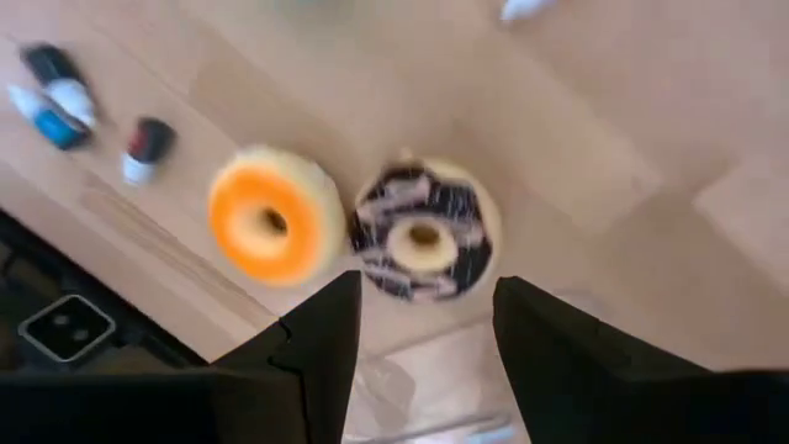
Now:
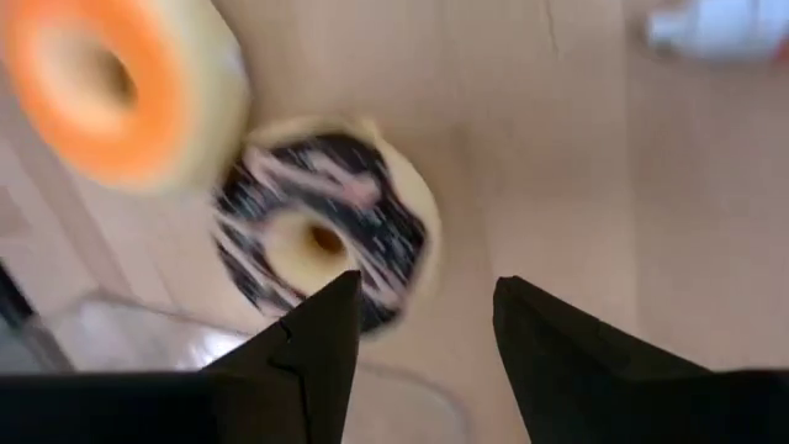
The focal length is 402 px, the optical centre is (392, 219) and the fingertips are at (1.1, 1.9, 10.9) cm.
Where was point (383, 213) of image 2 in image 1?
[438, 190]
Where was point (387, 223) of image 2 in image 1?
[447, 194]
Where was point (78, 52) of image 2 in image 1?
[252, 218]
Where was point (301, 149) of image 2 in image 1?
[380, 192]
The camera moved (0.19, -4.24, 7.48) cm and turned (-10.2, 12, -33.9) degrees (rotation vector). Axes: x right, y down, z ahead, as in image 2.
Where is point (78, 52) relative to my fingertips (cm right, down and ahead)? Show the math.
Same point in image 1: (252, 218)
Lens distortion: small
With the camera's turn undone = (252, 218) rotated by (10.2, -12, 33.9) degrees = (197, 30)
Shift in x = 197 - 78 = 119 px
Pixels from centre = 197 - 392 = -195 px
Depth = (focal length * move right - pixels from centre * move ahead) / shift = (402 * 0.19 - (-195) * 7.48) / 119 = (76.38 - (-1458.6)) / 119 = 1534.98 / 119 = 12.9 cm
Right of the camera = (x - centre x) * depth / focal length = (78 - 392) * 12.9 / 402 = -10.1 cm
Down from the camera = (y - centre y) * depth / focal length = (52 - 219) * 12.9 / 402 = -5.4 cm
From the fingertips = (right, down, depth) - fingertips = (-10.1, -5.4, 12.9) - (1.1, 1.9, 10.9) = (-11.2, -7.3, 2.0) cm
Would the fingertips close on that exact spot? no
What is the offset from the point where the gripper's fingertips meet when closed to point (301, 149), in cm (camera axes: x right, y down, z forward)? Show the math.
Same point in image 1: (380, 192)
Lens distortion: small
With the camera's turn undone = (380, 192) rotated by (10.2, -12, 33.9) degrees = (337, 94)
Shift in y = 94 - 149 = -55 px
Pixels from centre = 94 - 219 = -125 px
Depth = (focal length * move down - pixels from centre * move ahead) / shift = (402 * (-4.24) - (-125) * 7.48) / (-55) = (-1704.48 - (-935)) / (-55) = -769.48 / (-55) = 14.0 cm
Right of the camera = (x - centre x) * depth / focal length = (301 - 392) * 14.0 / 402 = -3.2 cm
Down from the camera = (y - centre y) * depth / focal length = (149 - 219) * 14.0 / 402 = -2.4 cm
From the fingertips = (right, down, depth) - fingertips = (-3.2, -2.4, 14.0) - (1.1, 1.9, 10.9) = (-4.3, -4.3, 3.1) cm
Would the fingertips close on that exact spot? no
